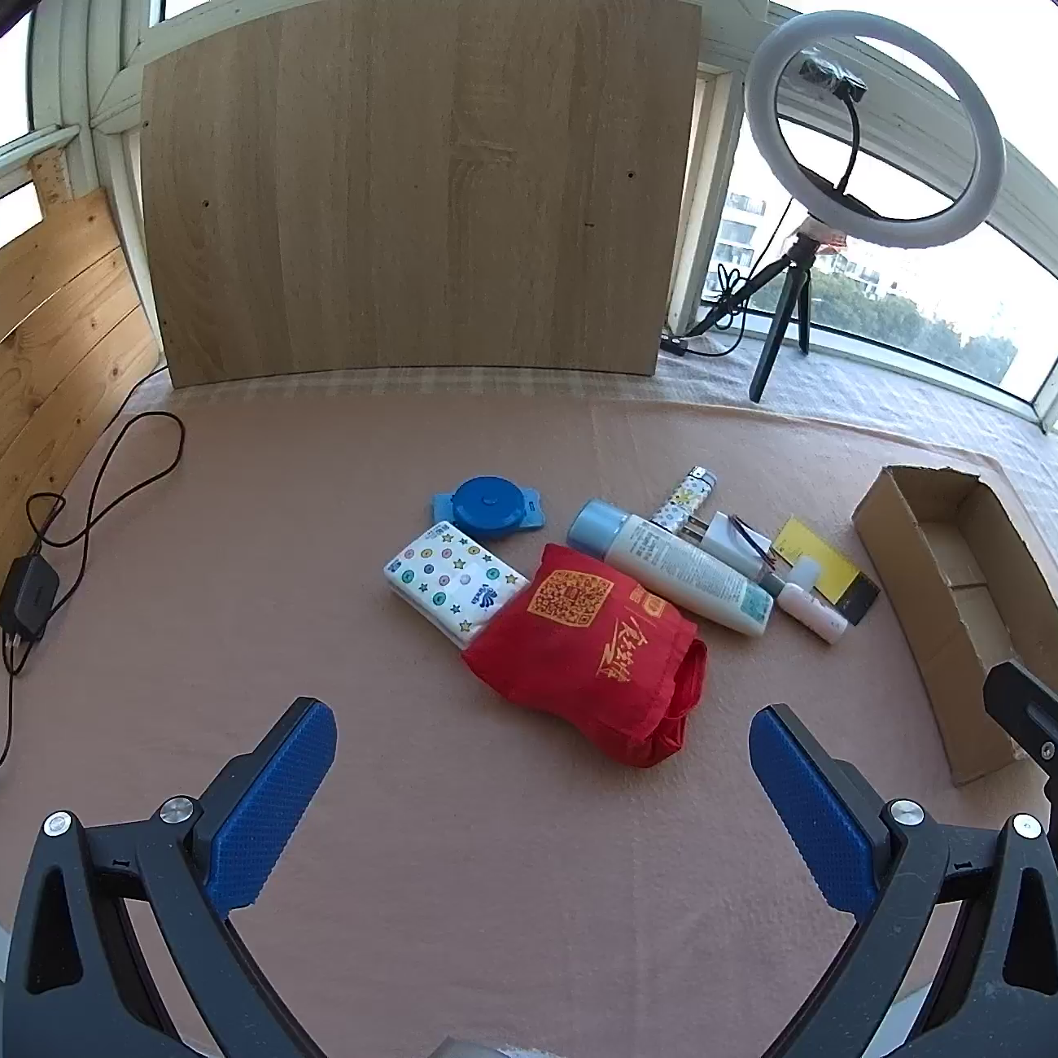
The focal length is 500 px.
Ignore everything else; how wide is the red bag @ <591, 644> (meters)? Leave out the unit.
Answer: 0.118
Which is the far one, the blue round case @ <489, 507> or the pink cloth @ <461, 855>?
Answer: blue round case
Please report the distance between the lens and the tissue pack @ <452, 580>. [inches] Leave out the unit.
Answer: 11.3
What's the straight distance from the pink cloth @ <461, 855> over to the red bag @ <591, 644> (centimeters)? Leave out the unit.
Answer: 13.0
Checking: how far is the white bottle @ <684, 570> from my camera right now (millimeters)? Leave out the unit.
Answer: 306
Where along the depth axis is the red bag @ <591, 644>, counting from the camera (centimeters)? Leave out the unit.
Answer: 24.7
